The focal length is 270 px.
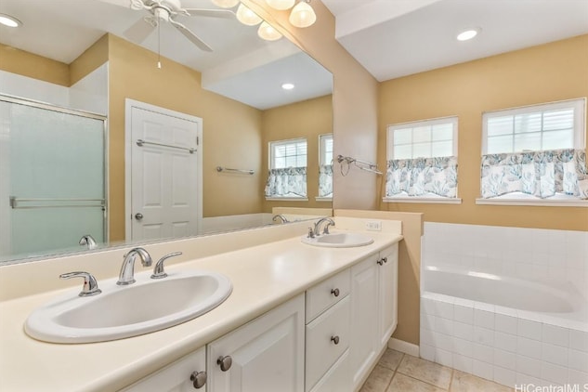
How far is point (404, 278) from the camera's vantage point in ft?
6.51

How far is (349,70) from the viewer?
2.59 meters

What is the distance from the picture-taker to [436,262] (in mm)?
2751

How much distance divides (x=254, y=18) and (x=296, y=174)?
998 mm

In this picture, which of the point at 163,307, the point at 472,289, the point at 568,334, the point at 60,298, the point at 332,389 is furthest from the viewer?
the point at 472,289

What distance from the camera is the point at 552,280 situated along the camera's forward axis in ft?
7.36

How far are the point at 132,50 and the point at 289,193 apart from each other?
1181mm

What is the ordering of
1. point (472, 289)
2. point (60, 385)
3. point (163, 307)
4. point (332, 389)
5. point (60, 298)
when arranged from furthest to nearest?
1. point (472, 289)
2. point (332, 389)
3. point (163, 307)
4. point (60, 298)
5. point (60, 385)

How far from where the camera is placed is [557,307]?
2.03m

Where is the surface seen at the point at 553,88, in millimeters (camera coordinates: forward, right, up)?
(2351, 2293, 949)

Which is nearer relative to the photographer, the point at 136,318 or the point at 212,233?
the point at 136,318

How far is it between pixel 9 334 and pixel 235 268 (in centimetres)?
64

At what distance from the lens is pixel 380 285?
5.38 ft

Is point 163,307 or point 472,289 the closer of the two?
point 163,307

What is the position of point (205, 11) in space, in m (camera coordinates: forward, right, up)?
(1.28, -0.43, 0.89)

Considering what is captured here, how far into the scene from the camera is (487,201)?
2.58 m

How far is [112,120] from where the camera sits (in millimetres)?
979

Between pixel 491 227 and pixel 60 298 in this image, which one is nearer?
pixel 60 298

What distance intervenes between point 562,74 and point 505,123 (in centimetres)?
52

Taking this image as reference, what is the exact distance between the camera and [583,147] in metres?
2.24

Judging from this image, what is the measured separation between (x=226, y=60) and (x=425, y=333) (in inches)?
85.6

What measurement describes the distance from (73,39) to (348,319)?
1.54 meters

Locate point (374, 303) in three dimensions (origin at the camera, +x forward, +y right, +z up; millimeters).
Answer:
(1568, 478, -635)
